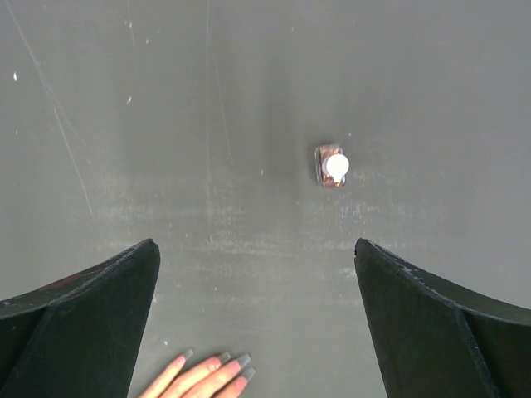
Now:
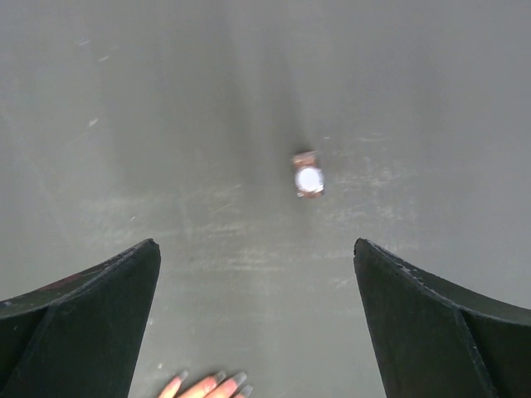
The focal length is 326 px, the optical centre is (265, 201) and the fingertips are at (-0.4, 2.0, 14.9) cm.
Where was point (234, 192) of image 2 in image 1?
[256, 178]
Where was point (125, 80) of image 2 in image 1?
[164, 63]
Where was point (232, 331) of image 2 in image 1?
[241, 313]
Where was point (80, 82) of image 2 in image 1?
[120, 61]
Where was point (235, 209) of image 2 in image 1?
[256, 194]
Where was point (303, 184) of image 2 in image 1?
[329, 171]
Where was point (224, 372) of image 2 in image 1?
[229, 353]
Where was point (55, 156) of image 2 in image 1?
[88, 129]
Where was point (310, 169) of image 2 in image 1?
[339, 155]
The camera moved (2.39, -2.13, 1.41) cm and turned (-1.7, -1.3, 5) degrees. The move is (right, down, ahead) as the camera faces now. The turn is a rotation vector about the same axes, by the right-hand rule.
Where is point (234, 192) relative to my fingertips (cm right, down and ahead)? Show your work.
In image 1: (256, 178)
Lens distortion: small
Corrected for the turn = (256, 178) rotated by (1.7, 1.3, -5) degrees = (261, 169)
Shift in x = 261 - 234 = 27 px
Pixels from centre = 261 - 265 = -4 px
Depth = (focal length · move right - pixels from centre · move ahead) / shift = (326 · 2.39 - (-4) · 1.41) / 27 = (779.14 - (-5.64)) / 27 = 784.78 / 27 = 29.1 cm
Right of the camera = (x - centre x) · depth / focal length = (234 - 265) · 29.1 / 326 = -2.8 cm
Down from the camera = (y - centre y) · depth / focal length = (192 - 201) · 29.1 / 326 = -0.8 cm
From the fingertips = (right, down, depth) - fingertips = (-2.8, -0.8, 29.1) - (-0.4, 2.0, 14.9) = (-2.4, -2.8, 14.2) cm
Would the fingertips close on that exact spot? no
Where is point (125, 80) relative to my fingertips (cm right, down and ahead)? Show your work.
In image 1: (164, 63)
Lens distortion: small
Corrected for the turn = (164, 63) rotated by (1.7, 1.3, -5) degrees = (159, 62)
Shift in x = 159 - 125 = 34 px
Pixels from centre = 159 - 265 = -106 px
Depth = (focal length · move right - pixels from centre · move ahead) / shift = (326 · 2.39 - (-106) · 1.41) / 34 = (779.14 - (-149.46)) / 34 = 928.6 / 34 = 27.3 cm
Right of the camera ≈ -11.8 cm
Down from the camera ≈ -10.3 cm
From the fingertips = (right, down, depth) - fingertips = (-11.8, -10.3, 27.3) - (-0.4, 2.0, 14.9) = (-11.4, -12.3, 12.4) cm
Would the fingertips close on that exact spot? no
